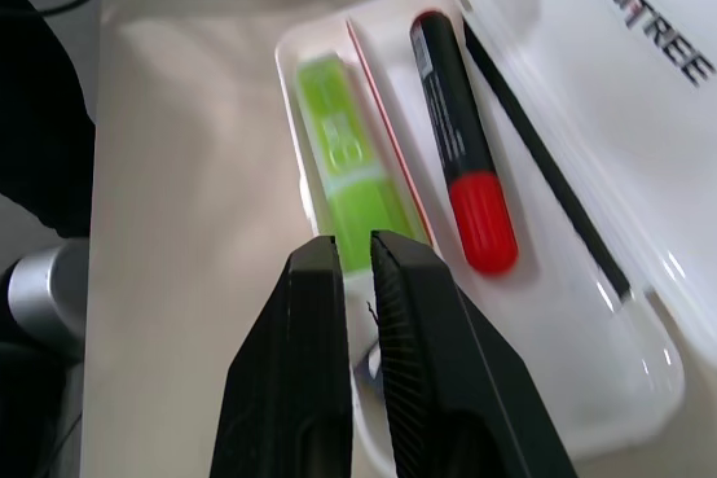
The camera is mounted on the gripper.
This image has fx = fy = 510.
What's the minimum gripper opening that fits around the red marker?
1.6 centimeters
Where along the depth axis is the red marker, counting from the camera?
16.0 centimeters
